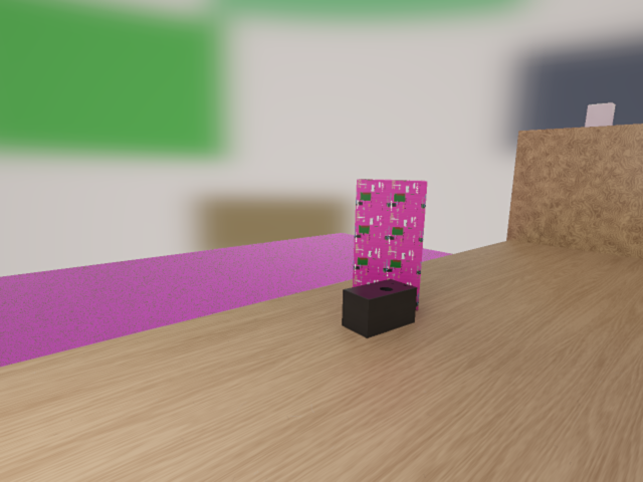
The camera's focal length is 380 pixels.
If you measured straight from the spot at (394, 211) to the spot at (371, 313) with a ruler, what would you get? 189 millimeters
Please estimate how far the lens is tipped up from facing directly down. 80°
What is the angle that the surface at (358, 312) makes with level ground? 90°
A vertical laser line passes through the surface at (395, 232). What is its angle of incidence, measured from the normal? 90°
